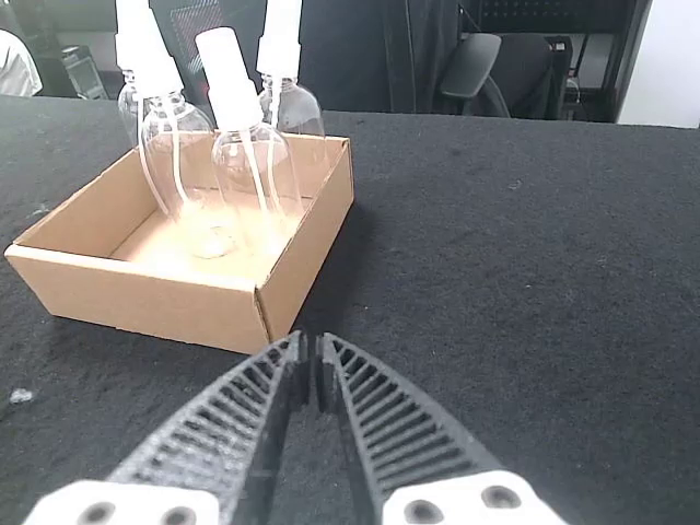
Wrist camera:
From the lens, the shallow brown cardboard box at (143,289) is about 252 millimeters away.
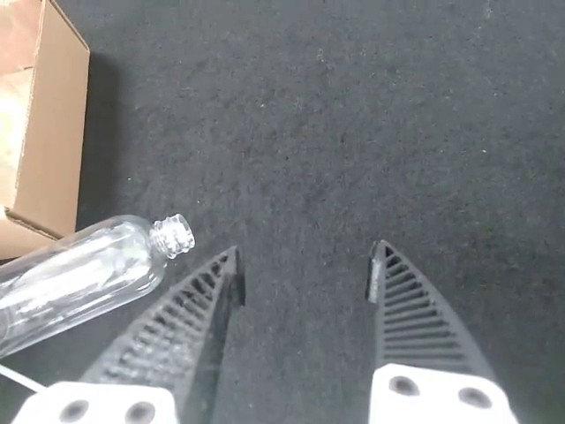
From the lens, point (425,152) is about 220 millimeters away.
